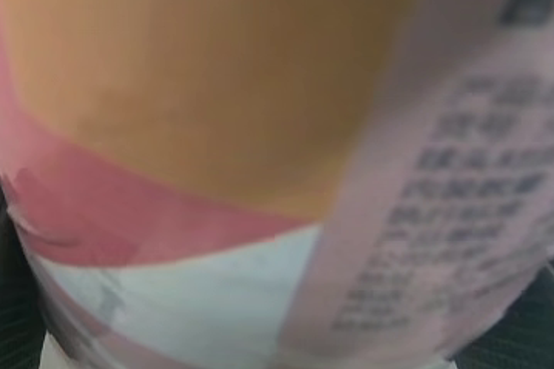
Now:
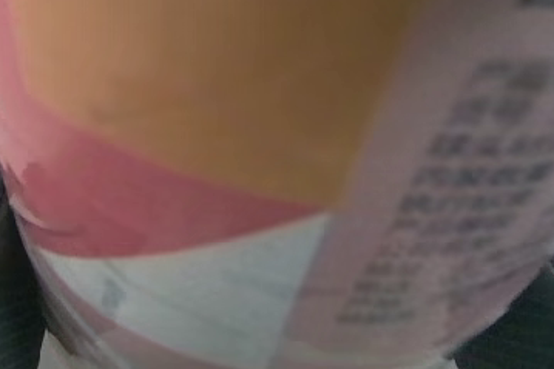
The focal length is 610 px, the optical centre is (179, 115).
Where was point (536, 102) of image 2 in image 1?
moved
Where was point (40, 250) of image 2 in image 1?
on the gripper
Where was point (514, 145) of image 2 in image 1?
moved
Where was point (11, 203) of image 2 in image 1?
on the gripper
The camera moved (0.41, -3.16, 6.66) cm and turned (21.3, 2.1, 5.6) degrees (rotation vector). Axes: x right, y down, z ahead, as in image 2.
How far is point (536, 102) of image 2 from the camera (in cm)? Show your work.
Same point in image 1: it moved, so can't triangulate
Depth by eye ≈ 4.4 cm
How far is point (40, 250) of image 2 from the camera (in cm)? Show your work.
Same point in image 1: it moves with the camera, so can't triangulate
Depth by eye ≈ 6.2 cm
